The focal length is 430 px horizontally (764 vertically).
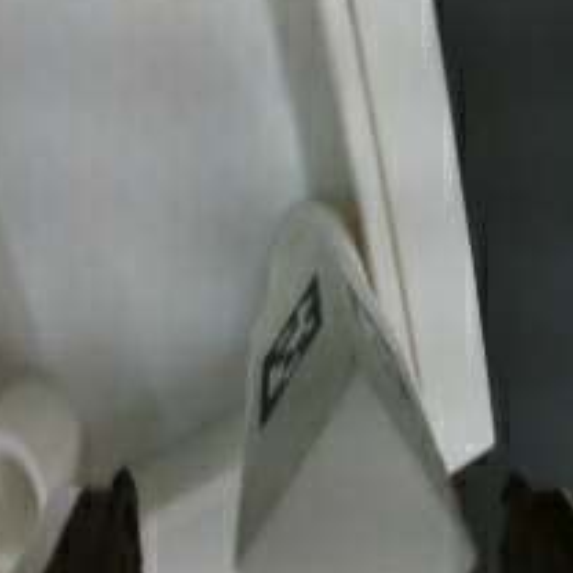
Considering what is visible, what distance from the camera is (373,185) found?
0.129 m

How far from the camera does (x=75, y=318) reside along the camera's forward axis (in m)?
0.162

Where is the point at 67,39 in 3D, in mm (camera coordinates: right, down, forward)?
(-72, -46, 145)

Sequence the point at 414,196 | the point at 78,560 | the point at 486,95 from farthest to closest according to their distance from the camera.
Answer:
1. the point at 486,95
2. the point at 414,196
3. the point at 78,560

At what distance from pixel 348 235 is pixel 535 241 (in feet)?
0.251

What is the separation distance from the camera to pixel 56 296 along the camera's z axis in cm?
16.0

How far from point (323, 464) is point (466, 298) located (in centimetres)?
8.2

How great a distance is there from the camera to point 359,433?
7.1cm

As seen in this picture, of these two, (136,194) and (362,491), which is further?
(136,194)

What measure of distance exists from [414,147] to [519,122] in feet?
0.179

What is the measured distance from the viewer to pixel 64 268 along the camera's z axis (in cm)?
15.9

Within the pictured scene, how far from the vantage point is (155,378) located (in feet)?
0.547

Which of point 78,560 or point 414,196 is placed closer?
point 78,560

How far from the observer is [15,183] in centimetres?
15.3

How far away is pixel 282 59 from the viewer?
14.7 cm

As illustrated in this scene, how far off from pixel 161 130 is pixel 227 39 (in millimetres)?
29

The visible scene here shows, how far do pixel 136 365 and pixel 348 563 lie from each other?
113mm

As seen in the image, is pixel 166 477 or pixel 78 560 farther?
pixel 166 477

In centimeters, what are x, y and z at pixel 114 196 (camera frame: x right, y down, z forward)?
(-6.0, -1.8, 15.4)

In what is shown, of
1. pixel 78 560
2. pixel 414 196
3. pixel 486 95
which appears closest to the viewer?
pixel 78 560

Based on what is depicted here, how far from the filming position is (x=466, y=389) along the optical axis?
141 millimetres

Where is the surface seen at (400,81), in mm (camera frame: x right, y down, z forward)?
(32, -33, 123)

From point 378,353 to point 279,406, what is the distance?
21 millimetres
